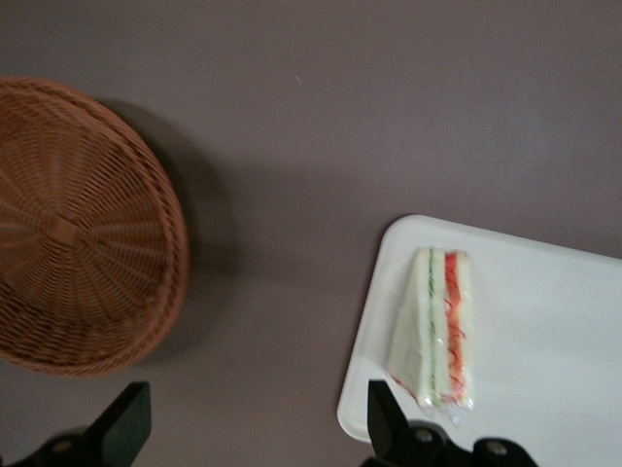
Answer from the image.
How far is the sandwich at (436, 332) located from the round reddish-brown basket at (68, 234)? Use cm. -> Approximately 40.1 centimetres.
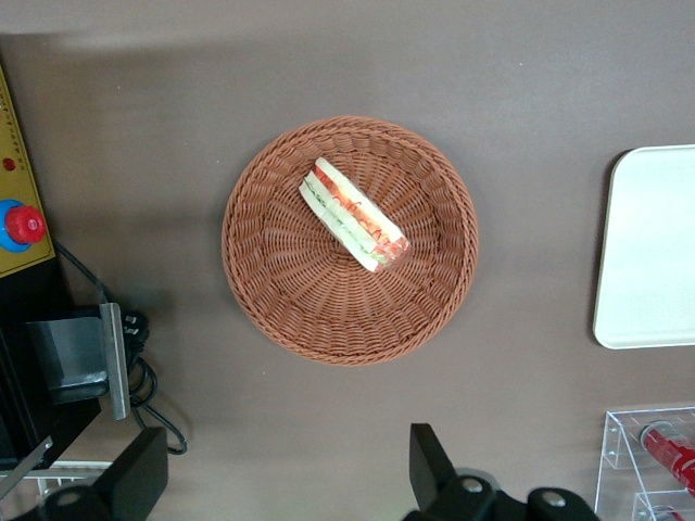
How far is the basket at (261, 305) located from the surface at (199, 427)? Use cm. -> Approximately 23.7 centimetres.
